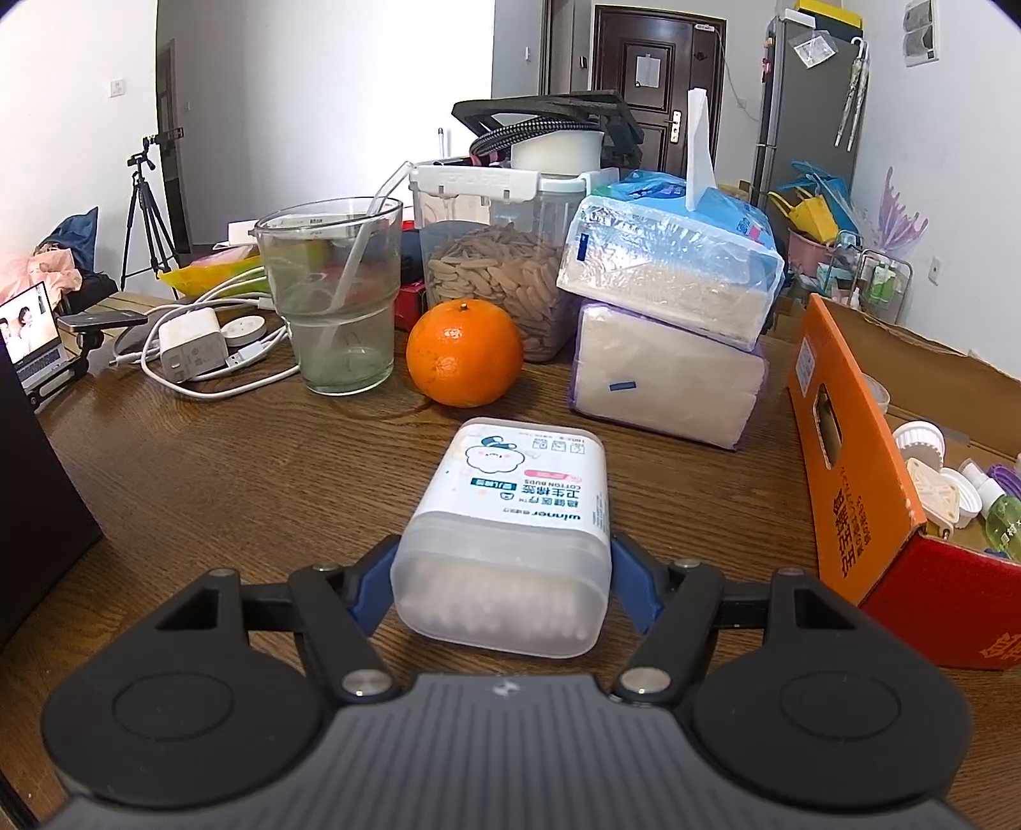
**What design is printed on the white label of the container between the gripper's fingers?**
The label bears a smiling white cartoon figure along with printed text.

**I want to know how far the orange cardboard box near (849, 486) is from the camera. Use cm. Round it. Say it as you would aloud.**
sixteen centimetres

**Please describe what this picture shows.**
A gripper holds a plastic container of cotton buds above a wooden table with an orange, a glass, tissue packs, a charger with cables and an open cardboard box, in a room with white walls and a dark door.

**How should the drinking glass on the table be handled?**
Gently and upright, as it is breakable.

